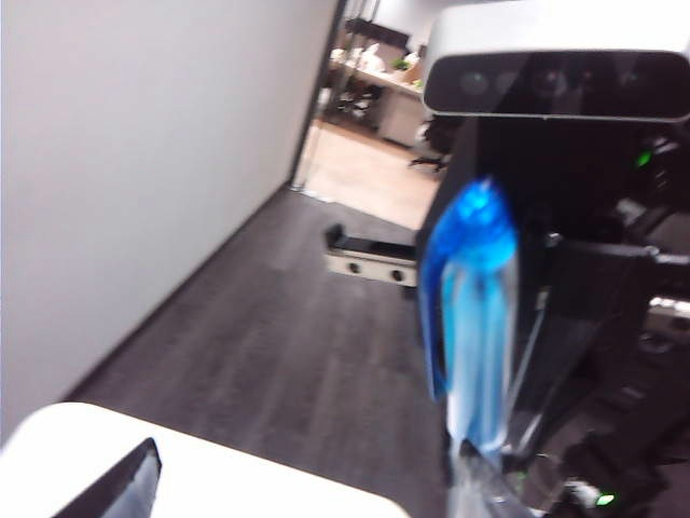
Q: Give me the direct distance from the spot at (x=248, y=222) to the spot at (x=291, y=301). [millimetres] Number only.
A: 897
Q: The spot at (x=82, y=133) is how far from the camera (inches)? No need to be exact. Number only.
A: 43
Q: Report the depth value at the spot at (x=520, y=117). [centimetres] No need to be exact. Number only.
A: 14
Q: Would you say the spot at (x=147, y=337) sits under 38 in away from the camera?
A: No.
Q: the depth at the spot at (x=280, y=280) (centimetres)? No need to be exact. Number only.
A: 270
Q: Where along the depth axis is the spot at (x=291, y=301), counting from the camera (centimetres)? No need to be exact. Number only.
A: 254
